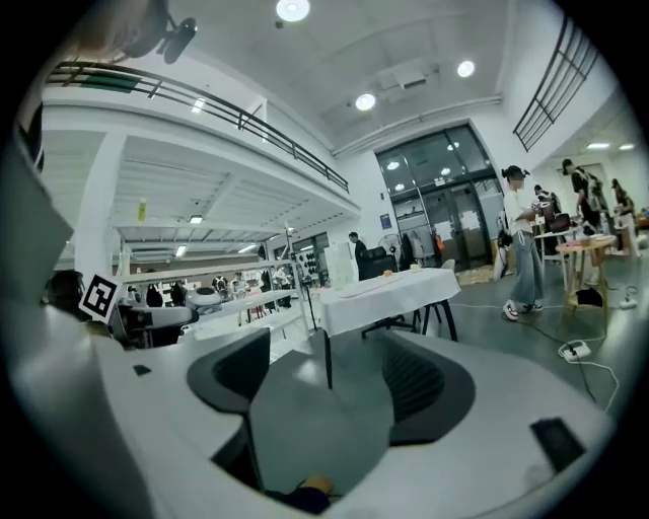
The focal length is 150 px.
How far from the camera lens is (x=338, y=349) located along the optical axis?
1655 millimetres

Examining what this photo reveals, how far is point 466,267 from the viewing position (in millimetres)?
3579

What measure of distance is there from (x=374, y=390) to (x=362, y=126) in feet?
22.09

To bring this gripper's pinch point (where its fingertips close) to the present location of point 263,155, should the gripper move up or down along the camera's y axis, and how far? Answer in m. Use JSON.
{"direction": "up", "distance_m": 1.485}

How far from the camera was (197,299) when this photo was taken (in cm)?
113.6

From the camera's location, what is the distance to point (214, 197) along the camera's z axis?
7.649 feet

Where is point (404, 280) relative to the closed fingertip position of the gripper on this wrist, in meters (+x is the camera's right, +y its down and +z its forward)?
(0.711, 0.176, 1.156)

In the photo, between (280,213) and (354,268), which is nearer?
(280,213)

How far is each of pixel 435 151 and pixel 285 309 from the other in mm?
7221

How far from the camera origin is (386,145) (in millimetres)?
4397

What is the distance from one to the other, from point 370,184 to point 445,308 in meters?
4.64

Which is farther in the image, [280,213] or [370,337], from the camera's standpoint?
[280,213]

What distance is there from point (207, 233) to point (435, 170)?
595.6 centimetres

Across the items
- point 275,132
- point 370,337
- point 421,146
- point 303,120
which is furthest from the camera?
point 421,146

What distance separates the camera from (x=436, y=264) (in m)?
4.03

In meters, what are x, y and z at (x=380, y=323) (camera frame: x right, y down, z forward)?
(0.713, 0.891, 1.795)

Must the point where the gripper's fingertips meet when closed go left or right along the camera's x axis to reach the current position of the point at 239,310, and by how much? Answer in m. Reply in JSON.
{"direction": "left", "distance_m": 0.862}

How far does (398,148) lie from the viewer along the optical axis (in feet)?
14.57

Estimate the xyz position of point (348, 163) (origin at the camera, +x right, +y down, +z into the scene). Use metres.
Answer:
(0.856, -3.380, 5.138)

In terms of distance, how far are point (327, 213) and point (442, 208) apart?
370.1 cm

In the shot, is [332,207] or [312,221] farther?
[312,221]

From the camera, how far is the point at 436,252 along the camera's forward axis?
3.97 metres

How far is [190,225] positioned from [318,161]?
3.60 metres

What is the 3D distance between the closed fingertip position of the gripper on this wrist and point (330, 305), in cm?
102.3

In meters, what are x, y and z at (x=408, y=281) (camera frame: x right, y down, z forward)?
(0.701, 0.226, 1.188)

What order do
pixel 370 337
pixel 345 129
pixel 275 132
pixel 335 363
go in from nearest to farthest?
pixel 335 363
pixel 370 337
pixel 275 132
pixel 345 129

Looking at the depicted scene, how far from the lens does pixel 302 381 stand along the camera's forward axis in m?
1.16
